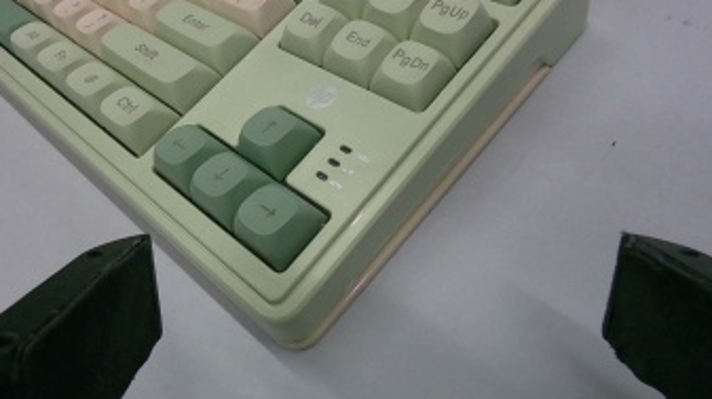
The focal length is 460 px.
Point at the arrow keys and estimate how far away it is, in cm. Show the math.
Pixel: (244, 180)
Edge pixels: (206, 210), (244, 162)
Size in pixels = √((244 − 206)² + (210 − 162)²) = 61 px
Actual size ≈ 1.6 cm
Distance from the camera = focal length × actual size ÷ size in pixels = 460 × 1.6 ÷ 61 = 12.1 cm
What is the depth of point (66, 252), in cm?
15.5
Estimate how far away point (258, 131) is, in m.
0.126
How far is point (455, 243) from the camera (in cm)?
13.0
